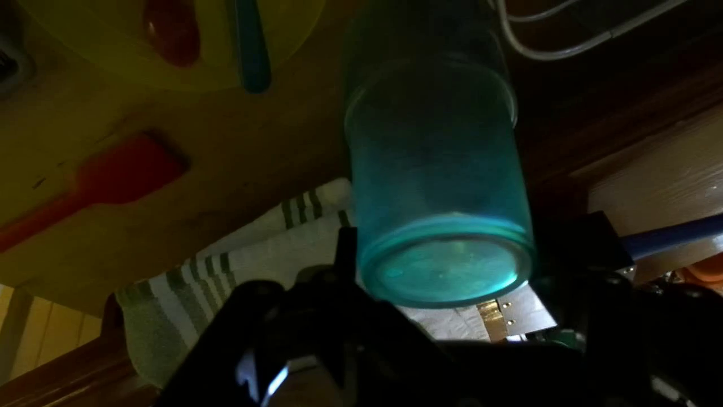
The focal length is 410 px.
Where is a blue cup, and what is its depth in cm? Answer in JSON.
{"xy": [440, 176], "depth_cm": 14.1}
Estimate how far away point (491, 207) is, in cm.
13.6
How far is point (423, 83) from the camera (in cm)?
15.9
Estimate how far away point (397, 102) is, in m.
0.160
